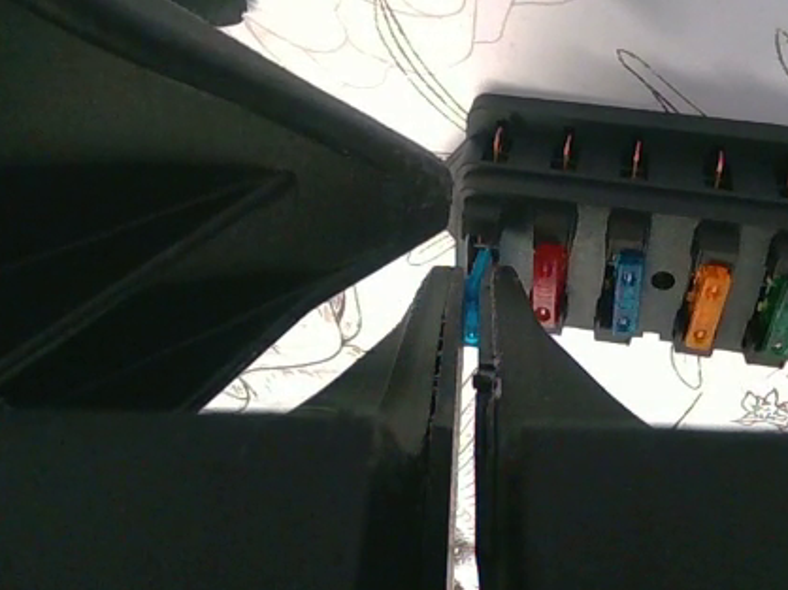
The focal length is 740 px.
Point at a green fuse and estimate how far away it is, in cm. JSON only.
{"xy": [785, 302], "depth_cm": 14.7}
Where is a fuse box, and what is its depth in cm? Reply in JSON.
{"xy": [756, 240], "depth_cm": 14.9}
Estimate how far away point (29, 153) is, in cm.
7.1
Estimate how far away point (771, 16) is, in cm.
15.2
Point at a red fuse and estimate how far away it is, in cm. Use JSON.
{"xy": [551, 259], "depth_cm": 15.1}
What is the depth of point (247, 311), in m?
0.103
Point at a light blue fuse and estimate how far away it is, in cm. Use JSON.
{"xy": [630, 262], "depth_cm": 14.9}
